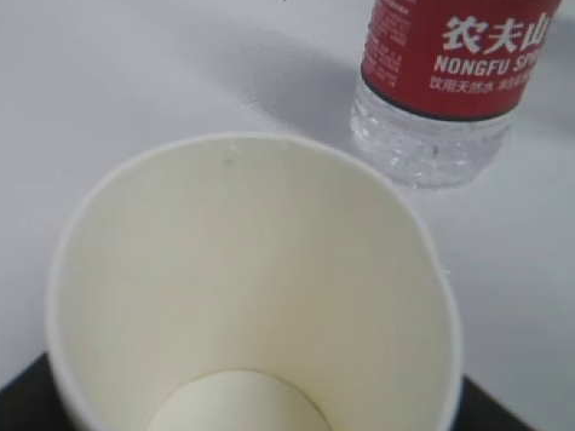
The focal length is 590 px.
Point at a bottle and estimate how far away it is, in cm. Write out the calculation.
Position in the image: (464, 4)
Opposite edges: (369, 34), (532, 68)
Size in pixels = √((532 − 369)² + (68 − 34)²) = 167 px
Physical size ≈ 6.0 cm
Depth = focal length × physical size ÷ size in pixels = 590 × 6.0 ÷ 167 = 21.2 cm
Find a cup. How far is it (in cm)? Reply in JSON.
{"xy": [254, 325], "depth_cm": 15.9}
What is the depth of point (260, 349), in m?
0.165
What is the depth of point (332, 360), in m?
0.150
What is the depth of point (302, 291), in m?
0.146
